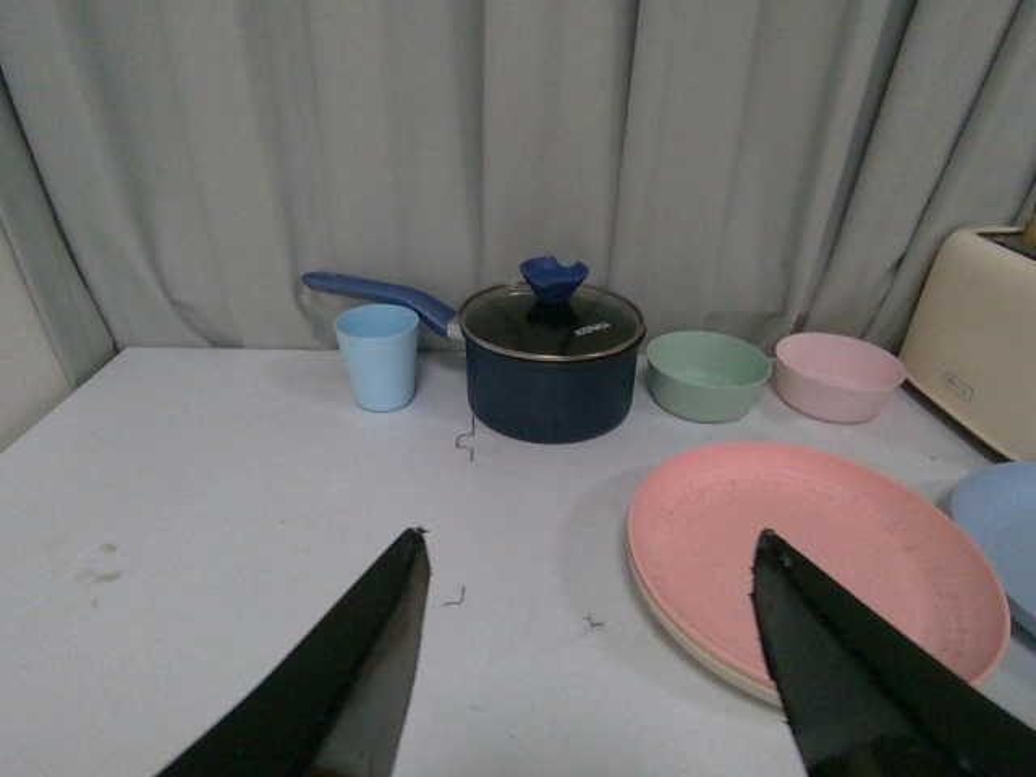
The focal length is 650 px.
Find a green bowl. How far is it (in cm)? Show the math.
Pixel: (688, 387)
Opposite edges: (649, 377), (768, 377)
Span in the image = 768 - 649 = 119 px
Physical span ≈ 11.4 cm
Depth = focal length * physical span / span in the image = 650 * 11.4 / 119 = 62.3 cm
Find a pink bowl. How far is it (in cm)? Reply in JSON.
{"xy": [847, 368], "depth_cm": 67.3}
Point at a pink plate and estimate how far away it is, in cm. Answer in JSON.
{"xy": [883, 541], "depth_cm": 45.4}
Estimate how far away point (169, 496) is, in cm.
50.8
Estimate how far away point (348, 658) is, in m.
0.071
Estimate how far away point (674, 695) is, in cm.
36.2
